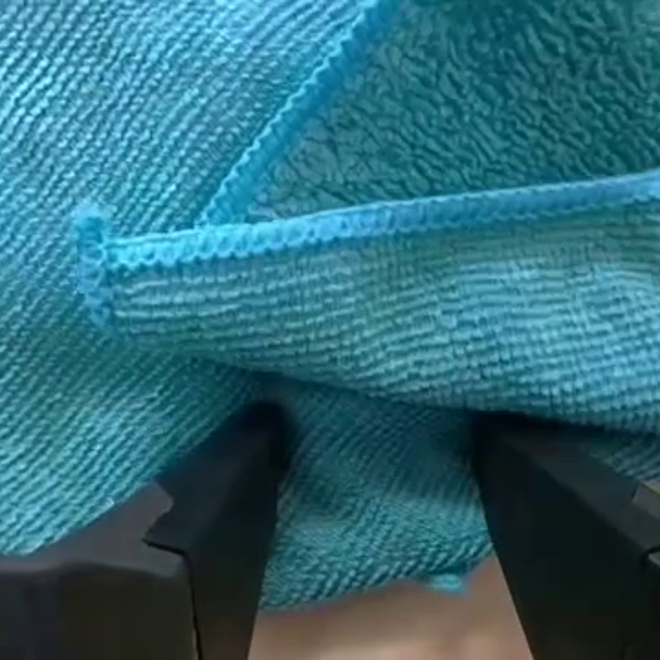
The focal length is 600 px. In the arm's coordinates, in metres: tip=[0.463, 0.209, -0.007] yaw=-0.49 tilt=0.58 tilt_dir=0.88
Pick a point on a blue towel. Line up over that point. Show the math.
Blue towel: pixel (371, 457)
Going straight down, the gripper lands at: (384, 438)
Error right in the image ≈ -0.005 m
Error up in the image ≈ -0.004 m
Image right, in the arm's axes = (cos(yaw), sin(yaw)) = (cos(-0.49), sin(-0.49)) = (0.882, -0.471)
Image up, in the arm's axes = (-sin(yaw), cos(yaw)) = (0.471, 0.882)
Move = error right × image right + error up × image up = -0.005 × (0.882, -0.471) + (-0.004) × (0.471, 0.882) = (-0.006, -0.001) m
New position = tip + move = (0.463, 0.209) + (-0.006, -0.001) = (0.457, 0.208) m
Distance to move = √((-0.006)² + (-0.001)²) = 0.006 m
Lined up before moving (within 0.02 m)? 0.006 < 0.02, so yes
